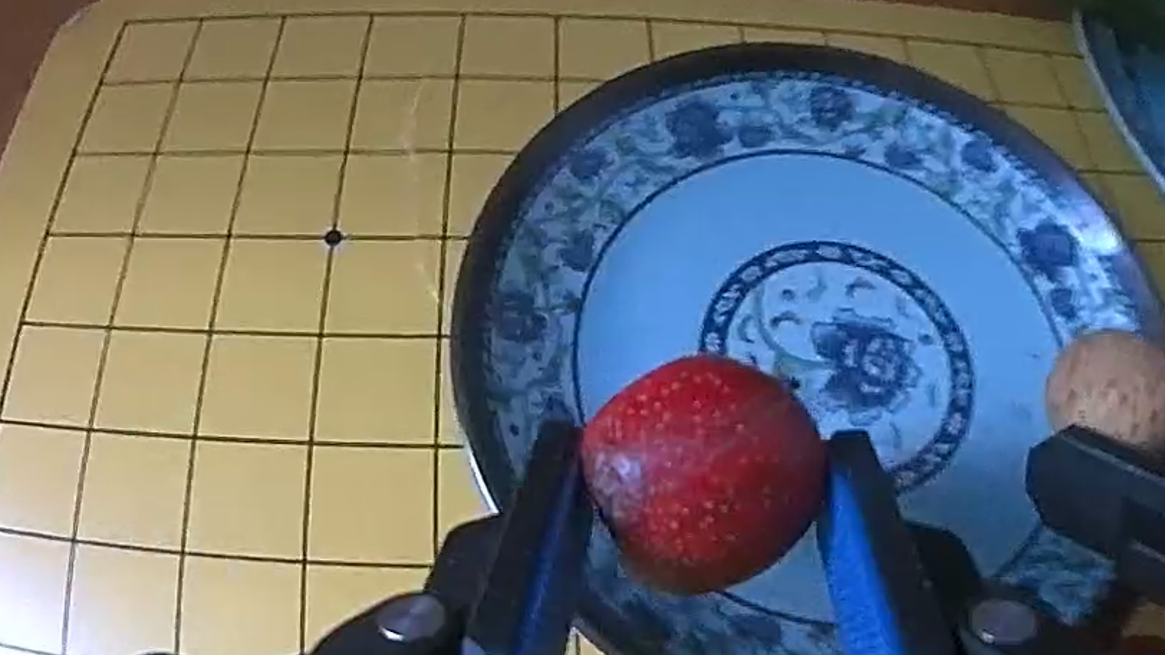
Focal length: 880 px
Question: Turned a quarter turn clockwise, would the red fruit at (x=704, y=466) sit above the small tan fruit at (x=1111, y=382) in the picture?
Answer: yes

Question: From the camera's viewpoint, on which side of the small tan fruit at (x=1111, y=382) is the red fruit at (x=704, y=466) located: left or right?
Answer: left

